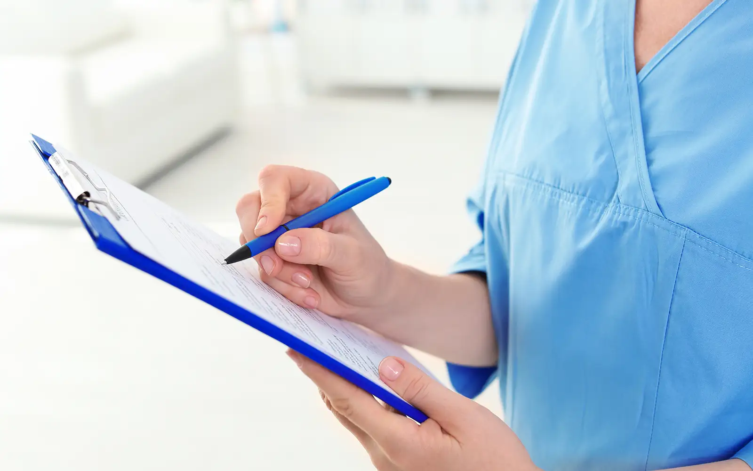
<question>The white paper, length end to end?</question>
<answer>286 mm</answer>
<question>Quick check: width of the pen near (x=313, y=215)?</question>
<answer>11 mm</answer>
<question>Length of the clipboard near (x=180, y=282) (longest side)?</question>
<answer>288 mm</answer>
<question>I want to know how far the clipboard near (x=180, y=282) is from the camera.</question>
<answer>671 mm</answer>
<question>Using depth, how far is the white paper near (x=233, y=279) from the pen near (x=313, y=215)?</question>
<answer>129 mm</answer>
